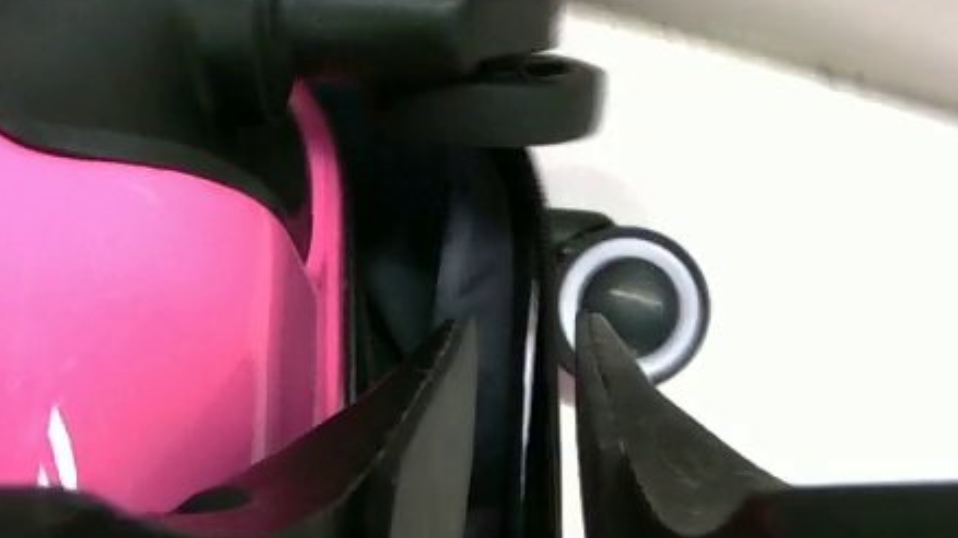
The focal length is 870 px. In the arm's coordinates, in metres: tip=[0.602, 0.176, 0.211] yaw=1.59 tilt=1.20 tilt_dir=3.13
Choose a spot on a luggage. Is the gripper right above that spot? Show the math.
Luggage: pixel (68, 281)
Going straight down, the gripper lands at: (511, 428)
Offset right in the picture: about -0.068 m
Offset up in the picture: about 0.003 m
Picture right, in the arm's axes = (cos(yaw), sin(yaw)) = (cos(1.59), sin(1.59)) = (-0.019, 1.000)
Picture up, in the arm's axes = (-sin(yaw), cos(yaw)) = (-1.000, -0.019)
Move = offset right * picture right + offset up * picture up = -0.068 * (-0.019, 1.000) + 0.003 * (-1.000, -0.019) = (-0.002, -0.068) m
Target = tip + move = (0.602, 0.176) + (-0.002, -0.068) = (0.600, 0.108) m
Length of the move = sqrt((-0.002)^2 + (-0.068)^2) = 0.068 m
Lined up (within 0.02 m)? 0.068 >= 0.02, so no
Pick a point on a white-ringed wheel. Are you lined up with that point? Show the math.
White-ringed wheel: pixel (633, 302)
Going straight down, the gripper lands at: (511, 428)
Offset right in the picture: about 0.038 m
Offset up in the picture: about 0.033 m
Picture right, in the arm's axes = (cos(yaw), sin(yaw)) = (cos(1.59), sin(1.59)) = (-0.019, 1.000)
Picture up, in the arm's axes = (-sin(yaw), cos(yaw)) = (-1.000, -0.019)
Move = offset right * picture right + offset up * picture up = 0.038 * (-0.019, 1.000) + 0.033 * (-1.000, -0.019) = (-0.034, 0.037) m
Target = tip + move = (0.602, 0.176) + (-0.034, 0.037) = (0.568, 0.213) m
Length of the move = sqrt((-0.034)^2 + 0.037^2) = 0.050 m
Lined up (within 0.02 m)? 0.050 >= 0.02, so no
